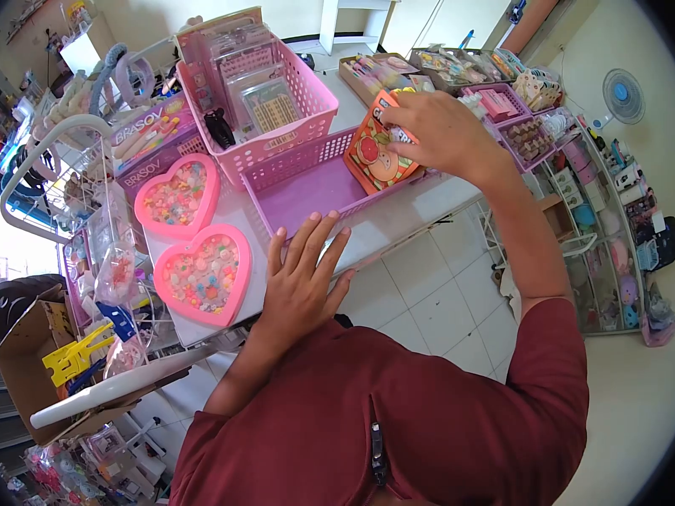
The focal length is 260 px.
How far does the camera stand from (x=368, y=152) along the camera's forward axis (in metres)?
0.37

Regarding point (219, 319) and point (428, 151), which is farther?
point (219, 319)

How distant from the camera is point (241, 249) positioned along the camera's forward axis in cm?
33.3

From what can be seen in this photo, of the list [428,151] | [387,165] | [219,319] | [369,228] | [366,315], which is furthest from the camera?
[366,315]

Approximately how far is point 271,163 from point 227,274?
16.8cm

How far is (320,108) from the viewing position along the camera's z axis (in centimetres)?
34.3

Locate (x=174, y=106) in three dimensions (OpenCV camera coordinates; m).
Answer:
(-0.273, -0.251, 0.326)

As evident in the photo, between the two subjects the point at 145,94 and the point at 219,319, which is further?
the point at 145,94

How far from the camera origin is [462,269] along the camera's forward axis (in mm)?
1606

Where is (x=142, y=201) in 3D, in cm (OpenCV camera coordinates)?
(-31.1, -8.1, 32.3)

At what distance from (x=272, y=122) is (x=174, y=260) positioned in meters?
0.26

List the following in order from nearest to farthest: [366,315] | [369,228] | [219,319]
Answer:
[219,319] → [369,228] → [366,315]

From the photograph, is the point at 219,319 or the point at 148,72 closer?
the point at 219,319

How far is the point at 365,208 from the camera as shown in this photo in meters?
0.40

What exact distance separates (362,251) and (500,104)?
1.695 ft

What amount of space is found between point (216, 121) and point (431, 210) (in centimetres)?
39.8

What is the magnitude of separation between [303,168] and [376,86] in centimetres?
22.5

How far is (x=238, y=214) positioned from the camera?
0.38 m

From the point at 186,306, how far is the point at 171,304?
0.03 metres

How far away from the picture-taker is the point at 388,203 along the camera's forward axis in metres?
0.42

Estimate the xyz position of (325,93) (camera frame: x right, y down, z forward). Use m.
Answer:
(-0.013, -0.218, 0.307)

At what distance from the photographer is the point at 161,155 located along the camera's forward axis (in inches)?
12.18

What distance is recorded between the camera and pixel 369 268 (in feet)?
4.74
